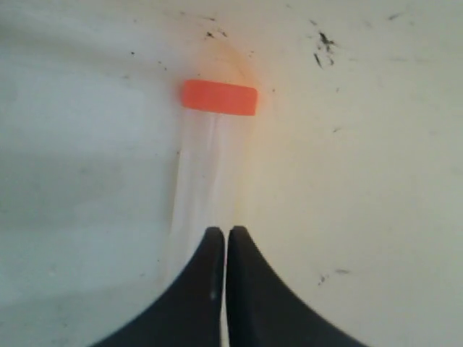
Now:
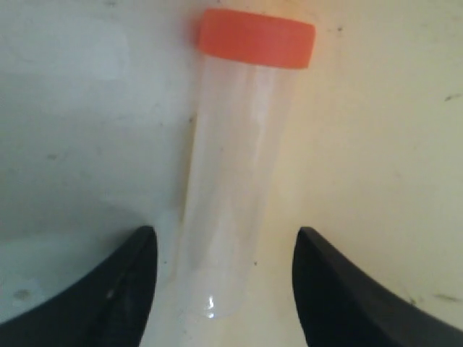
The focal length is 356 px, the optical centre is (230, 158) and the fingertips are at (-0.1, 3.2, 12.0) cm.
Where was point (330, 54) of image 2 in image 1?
[270, 106]
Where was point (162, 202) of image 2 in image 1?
[154, 216]
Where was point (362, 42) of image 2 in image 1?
[286, 97]
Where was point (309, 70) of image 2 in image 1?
[256, 116]
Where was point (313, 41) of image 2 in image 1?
[256, 98]
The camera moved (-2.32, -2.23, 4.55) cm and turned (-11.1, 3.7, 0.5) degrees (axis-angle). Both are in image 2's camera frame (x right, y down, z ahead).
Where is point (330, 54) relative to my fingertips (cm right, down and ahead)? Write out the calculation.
In image 1: (270, 106)
Lens distortion: small
Without the rotation = (270, 106) rotated by (11.1, -3.7, -0.5) degrees = (247, 33)
Parallax in x = 247 - 330 = -83 px
Pixels from centre = 247 - 230 = 17 px
Depth = (focal length * move right - pixels from centre * move ahead) / parallax = (356 * (-2.32) - 17 * 4.55) / (-83) = (-825.92 - 77.35) / (-83) = -903.27 / (-83) = 10.9 cm
Right of the camera = (x - centre x) * depth / focal length = (330 - 230) * 10.9 / 356 = 3.1 cm
Down from the camera = (y - centre y) * depth / focal length = (54 - 158) * 10.9 / 356 = -3.2 cm
From the fingertips = (right, down, depth) - fingertips = (3.1, -3.2, 10.9) - (-0.1, 3.2, 12.0) = (3.2, -6.4, -1.1) cm
If I closed now, would that point be between the fingertips? no
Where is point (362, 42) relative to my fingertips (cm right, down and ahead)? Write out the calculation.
In image 1: (286, 97)
Lens distortion: small
Without the rotation = (286, 97) rotated by (11.1, -3.7, -0.5) degrees = (264, 23)
Parallax in x = 264 - 362 = -98 px
Pixels from centre = 264 - 230 = 34 px
Depth = (focal length * move right - pixels from centre * move ahead) / parallax = (356 * (-2.32) - 34 * 4.55) / (-98) = (-825.92 - 154.7) / (-98) = -980.62 / (-98) = 10.0 cm
Right of the camera = (x - centre x) * depth / focal length = (362 - 230) * 10.0 / 356 = 3.7 cm
Down from the camera = (y - centre y) * depth / focal length = (42 - 158) * 10.0 / 356 = -3.3 cm
From the fingertips = (right, down, depth) - fingertips = (3.7, -3.3, 10.0) - (-0.1, 3.2, 12.0) = (3.8, -6.5, -2.0) cm
If I closed now, would that point be between the fingertips? no
